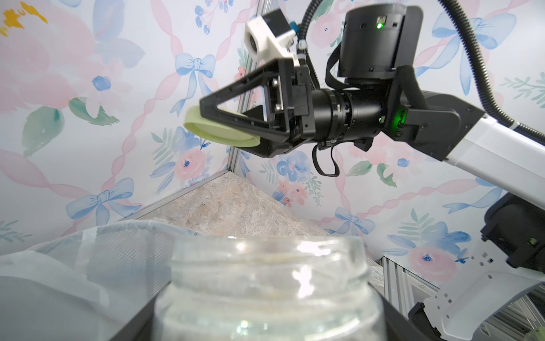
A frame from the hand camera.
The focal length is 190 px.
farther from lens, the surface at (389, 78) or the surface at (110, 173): The surface at (110, 173).
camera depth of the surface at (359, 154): 0.648 m.
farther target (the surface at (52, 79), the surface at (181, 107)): The surface at (181, 107).
